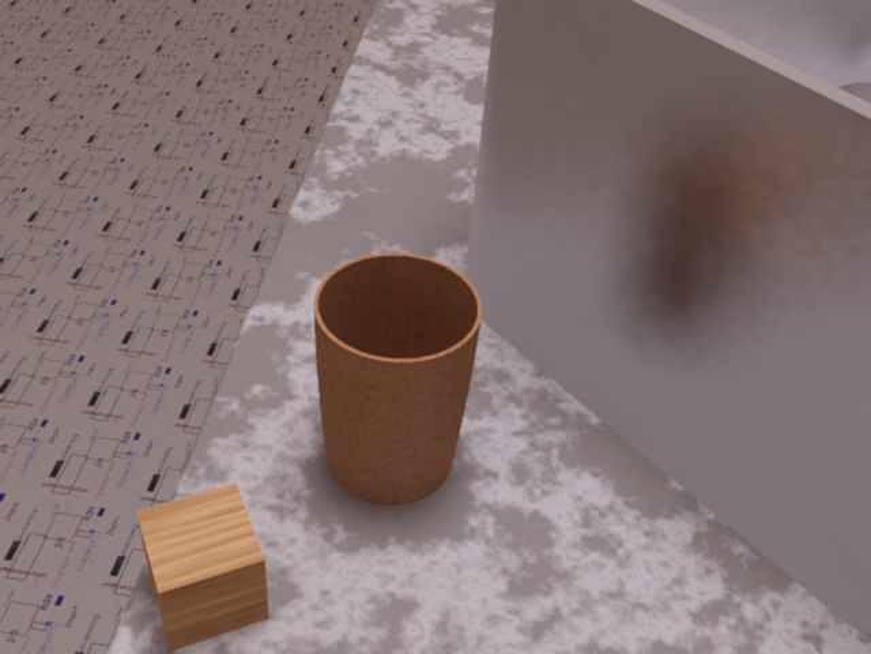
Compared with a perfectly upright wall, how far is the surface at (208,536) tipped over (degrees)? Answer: 90°
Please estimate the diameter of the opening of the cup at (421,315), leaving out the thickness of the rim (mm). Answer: 52 mm
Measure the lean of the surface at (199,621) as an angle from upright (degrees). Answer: 0°
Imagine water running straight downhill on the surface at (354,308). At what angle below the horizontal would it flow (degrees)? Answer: 88°
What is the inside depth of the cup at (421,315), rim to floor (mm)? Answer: 70 mm
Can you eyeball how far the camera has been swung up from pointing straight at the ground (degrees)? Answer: 49°
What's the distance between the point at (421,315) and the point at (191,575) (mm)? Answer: 123 mm
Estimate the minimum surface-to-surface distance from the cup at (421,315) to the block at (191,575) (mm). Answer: 39 mm
